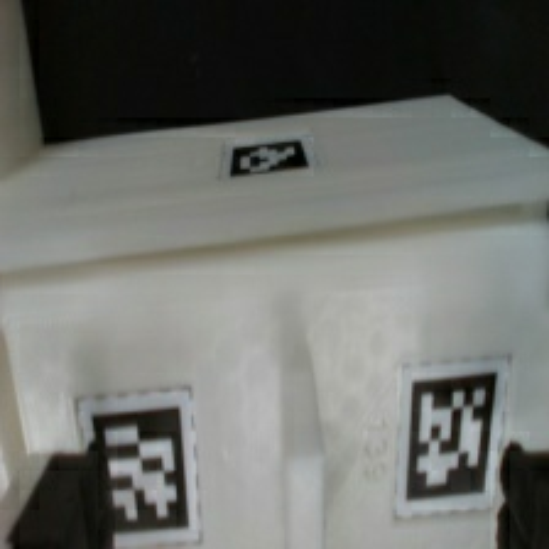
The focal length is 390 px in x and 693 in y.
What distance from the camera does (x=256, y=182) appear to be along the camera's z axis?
0.259 ft

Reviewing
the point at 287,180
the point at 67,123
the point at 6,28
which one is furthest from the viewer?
the point at 67,123

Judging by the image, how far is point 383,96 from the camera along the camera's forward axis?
5.23 inches

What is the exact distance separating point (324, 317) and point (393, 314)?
0.015m

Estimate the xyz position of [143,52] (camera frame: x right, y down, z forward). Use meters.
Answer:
(-0.043, -0.039, 0.125)

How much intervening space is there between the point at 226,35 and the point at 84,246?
0.214 feet

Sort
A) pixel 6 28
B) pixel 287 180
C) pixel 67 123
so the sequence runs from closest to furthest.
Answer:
pixel 287 180 < pixel 6 28 < pixel 67 123

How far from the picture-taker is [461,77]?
0.133 m

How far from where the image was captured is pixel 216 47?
126mm

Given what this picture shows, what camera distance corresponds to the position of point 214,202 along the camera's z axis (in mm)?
85

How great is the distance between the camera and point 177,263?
0.079 metres

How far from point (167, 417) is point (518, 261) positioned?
80 mm

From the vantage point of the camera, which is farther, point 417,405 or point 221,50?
point 221,50

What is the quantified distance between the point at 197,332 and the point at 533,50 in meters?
0.126

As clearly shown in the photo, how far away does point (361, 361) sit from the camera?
8.8 cm

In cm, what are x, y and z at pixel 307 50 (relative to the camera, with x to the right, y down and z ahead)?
(1.0, -4.1, 12.8)

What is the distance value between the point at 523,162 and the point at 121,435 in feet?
0.314

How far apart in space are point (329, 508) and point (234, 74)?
0.081m

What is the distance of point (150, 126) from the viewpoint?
130 mm

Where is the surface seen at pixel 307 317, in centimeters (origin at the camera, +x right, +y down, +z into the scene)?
(0.6, 0.6, 8.4)

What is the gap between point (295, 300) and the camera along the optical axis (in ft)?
0.274

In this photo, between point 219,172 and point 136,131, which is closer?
point 219,172
